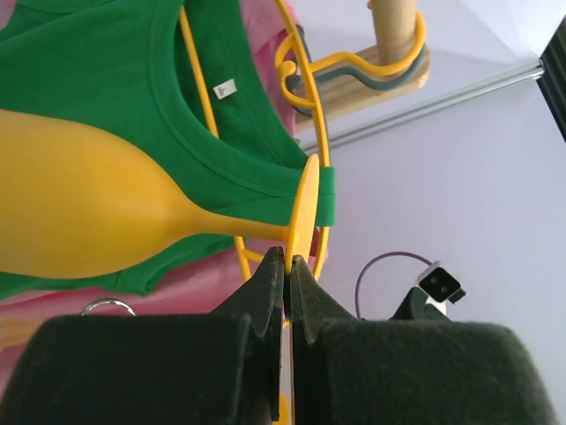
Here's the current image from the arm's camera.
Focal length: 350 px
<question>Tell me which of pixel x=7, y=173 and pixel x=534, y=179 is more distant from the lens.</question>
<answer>Pixel x=534, y=179.</answer>
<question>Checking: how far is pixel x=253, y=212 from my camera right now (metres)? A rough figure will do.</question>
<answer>0.26m.</answer>
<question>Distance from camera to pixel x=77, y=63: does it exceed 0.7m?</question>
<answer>No.</answer>
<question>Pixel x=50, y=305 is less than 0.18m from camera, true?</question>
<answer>No.</answer>
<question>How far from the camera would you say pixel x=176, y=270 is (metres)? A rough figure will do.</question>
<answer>0.31m.</answer>
